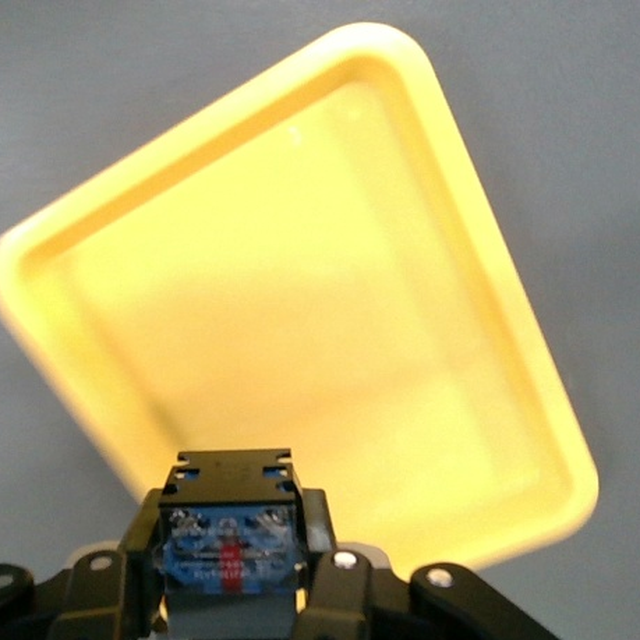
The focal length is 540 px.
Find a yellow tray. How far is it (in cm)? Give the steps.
Pixel: (289, 275)
Edge pixels: (124, 480), (505, 248)
Size in pixels = √((505 − 124)² + (480 − 248)²) = 446 px
Real size ≈ 27.0 cm
Distance from the camera = focal length × real size ÷ size in pixels = 540 × 27.0 ÷ 446 = 32.7 cm
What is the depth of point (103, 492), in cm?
39.8
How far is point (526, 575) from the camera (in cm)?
40.3
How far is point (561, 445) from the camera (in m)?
0.329
